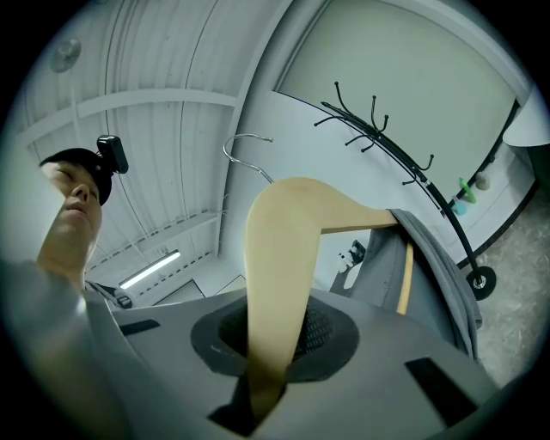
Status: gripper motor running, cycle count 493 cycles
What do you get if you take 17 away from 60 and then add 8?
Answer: You get 51, since 60 minus 17 is 43 and adding 8 makes 51.
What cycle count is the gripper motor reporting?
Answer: 493 cycles
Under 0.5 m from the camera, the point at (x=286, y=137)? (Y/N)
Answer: N.
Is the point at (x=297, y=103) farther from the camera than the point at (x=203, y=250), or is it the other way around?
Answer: That would be the point at (x=203, y=250).
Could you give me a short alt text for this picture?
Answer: A fisheye view of a gripper holding a wooden hanger with a grey garment on it, with a person in a cap at the left.
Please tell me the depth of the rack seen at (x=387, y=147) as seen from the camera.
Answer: About 0.53 m.
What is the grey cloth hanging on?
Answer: A wooden hanger
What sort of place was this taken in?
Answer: It was taken indoors, in a room with pale walls and a white ceiling with exposed beams.
